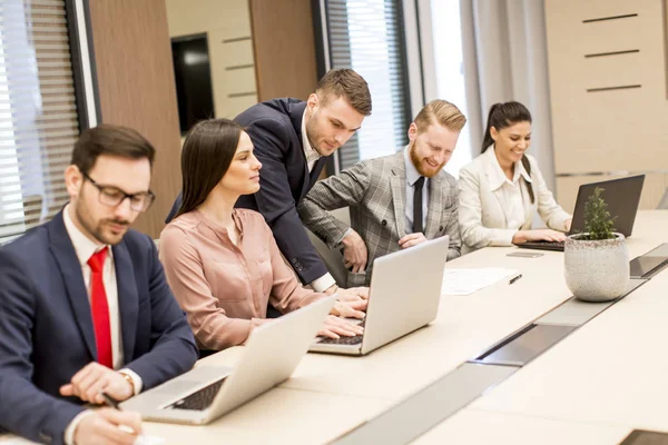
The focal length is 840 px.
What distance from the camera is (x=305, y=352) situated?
6.21 ft

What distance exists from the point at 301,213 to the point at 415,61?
2.95 m

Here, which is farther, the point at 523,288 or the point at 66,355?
the point at 523,288

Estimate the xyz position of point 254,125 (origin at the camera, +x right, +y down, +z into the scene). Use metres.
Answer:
(-0.28, -0.34, 2.91)

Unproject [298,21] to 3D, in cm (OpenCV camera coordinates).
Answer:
(-21, -122, 511)

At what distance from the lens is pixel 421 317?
223cm

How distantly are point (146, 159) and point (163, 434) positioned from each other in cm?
58

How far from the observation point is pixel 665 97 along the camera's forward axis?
492 cm

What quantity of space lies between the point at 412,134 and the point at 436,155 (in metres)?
0.17

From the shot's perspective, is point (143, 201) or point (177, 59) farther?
point (177, 59)

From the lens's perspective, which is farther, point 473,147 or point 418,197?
point 473,147

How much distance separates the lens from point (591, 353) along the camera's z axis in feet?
6.30

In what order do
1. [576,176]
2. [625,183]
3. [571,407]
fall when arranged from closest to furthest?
[571,407] → [625,183] → [576,176]

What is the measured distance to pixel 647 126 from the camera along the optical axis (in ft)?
16.4

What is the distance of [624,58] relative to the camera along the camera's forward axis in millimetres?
5012

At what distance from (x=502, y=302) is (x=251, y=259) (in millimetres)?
761

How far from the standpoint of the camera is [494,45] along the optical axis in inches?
227

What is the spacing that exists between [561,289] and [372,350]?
32.9 inches

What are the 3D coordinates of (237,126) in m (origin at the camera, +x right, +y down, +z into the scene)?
(-0.28, -0.28, 2.47)

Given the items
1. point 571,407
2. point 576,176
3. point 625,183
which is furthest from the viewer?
point 576,176

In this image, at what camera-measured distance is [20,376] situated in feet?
5.27

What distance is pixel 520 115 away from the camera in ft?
12.4

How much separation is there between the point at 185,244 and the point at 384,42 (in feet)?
12.5
